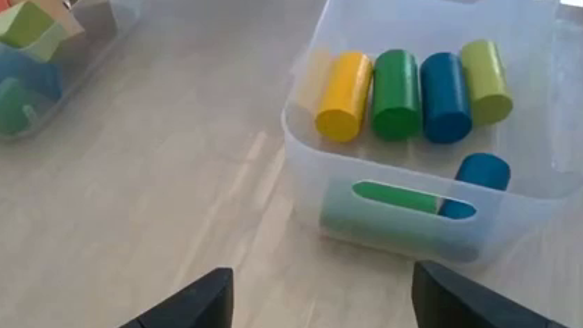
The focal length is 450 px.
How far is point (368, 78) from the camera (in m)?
0.30
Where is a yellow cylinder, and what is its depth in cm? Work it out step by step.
Location: (343, 100)
Endpoints: (325, 90), (365, 102)
Apparent span = sqrt((365 - 325)^2 + (102 - 90)^2) = 42 px
Actual span: about 2.7 cm
Distance from the camera = focal length * actual span / apparent span = 450 * 2.7 / 42 = 28.9 cm
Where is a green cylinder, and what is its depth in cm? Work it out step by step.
Location: (396, 118)
Endpoints: (374, 95), (419, 95)
Apparent span = 419 - 374 = 45 px
Actual span: about 2.9 cm
Distance from the camera = focal length * actual span / apparent span = 450 * 2.9 / 45 = 29.0 cm
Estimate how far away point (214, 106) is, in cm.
33.3
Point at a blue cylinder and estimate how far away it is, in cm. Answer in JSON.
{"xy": [443, 78], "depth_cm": 29.7}
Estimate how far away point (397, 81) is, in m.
0.29
